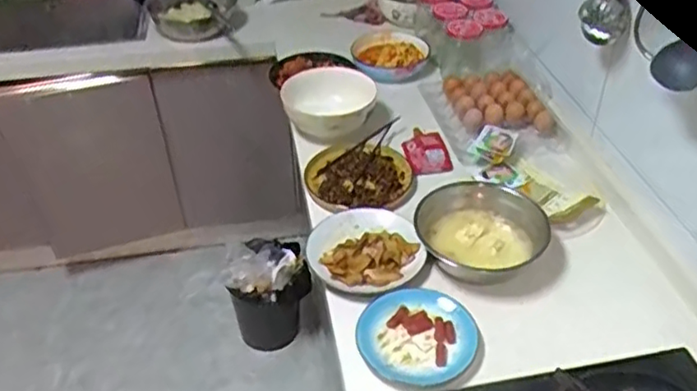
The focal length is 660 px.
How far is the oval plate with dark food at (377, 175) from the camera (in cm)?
125.8
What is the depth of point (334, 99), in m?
1.307
